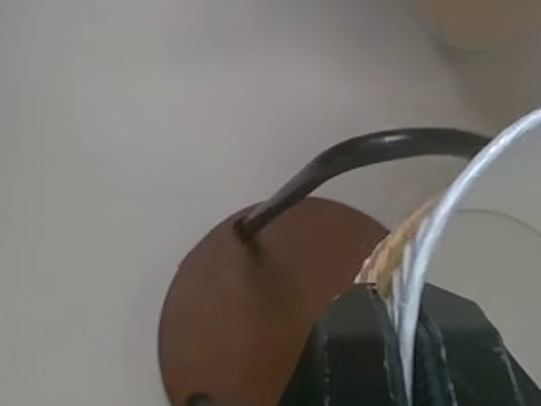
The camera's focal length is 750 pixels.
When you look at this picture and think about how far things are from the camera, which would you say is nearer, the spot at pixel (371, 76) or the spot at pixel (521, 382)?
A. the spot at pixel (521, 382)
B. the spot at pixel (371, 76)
A. the spot at pixel (521, 382)

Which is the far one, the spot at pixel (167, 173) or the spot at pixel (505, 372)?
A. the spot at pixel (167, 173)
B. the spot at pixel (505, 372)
A. the spot at pixel (167, 173)

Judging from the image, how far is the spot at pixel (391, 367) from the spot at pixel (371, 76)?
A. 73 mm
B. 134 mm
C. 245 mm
C. 245 mm

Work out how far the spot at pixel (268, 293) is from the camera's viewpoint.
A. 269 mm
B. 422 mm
A. 269 mm

